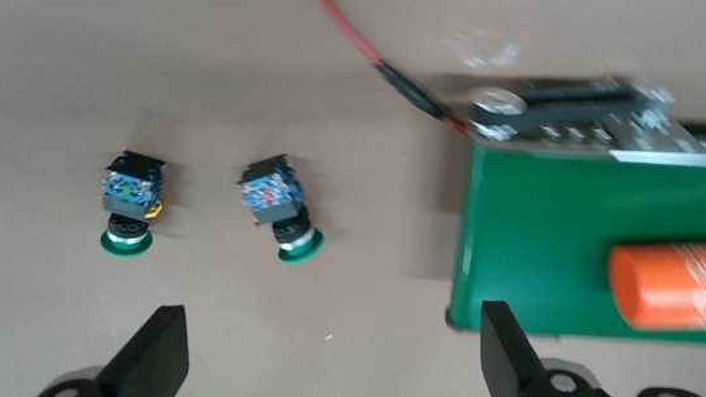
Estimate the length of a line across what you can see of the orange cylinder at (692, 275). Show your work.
Real span ~ 5.0 cm
Edges: (692, 244), (692, 329)
Span in the image = 329 - 244 = 85 px
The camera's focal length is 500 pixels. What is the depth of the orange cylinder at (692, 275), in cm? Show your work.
Distance = focal length * real span / span in the image = 500 * 5.0 / 85 = 29.4 cm
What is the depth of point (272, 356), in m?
0.487
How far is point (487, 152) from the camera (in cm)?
29.2
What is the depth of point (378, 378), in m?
0.494
